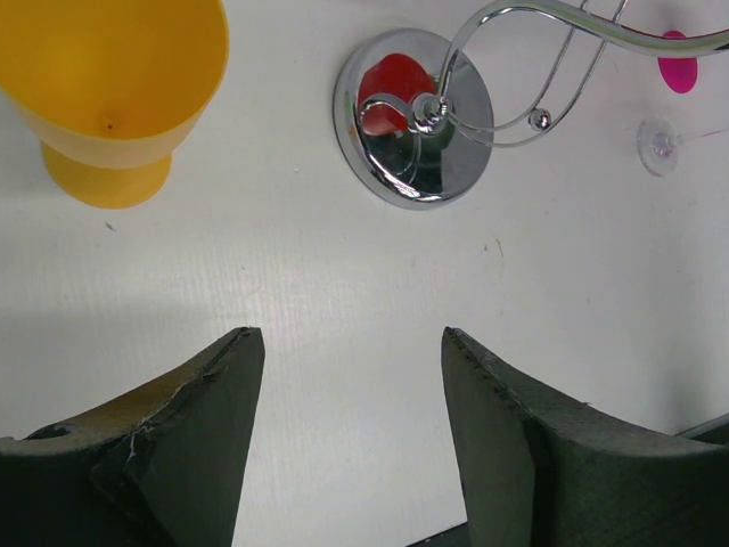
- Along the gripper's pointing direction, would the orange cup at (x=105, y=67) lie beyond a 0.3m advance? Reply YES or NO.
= NO
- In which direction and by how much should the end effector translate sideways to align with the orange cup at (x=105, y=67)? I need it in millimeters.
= left: 122
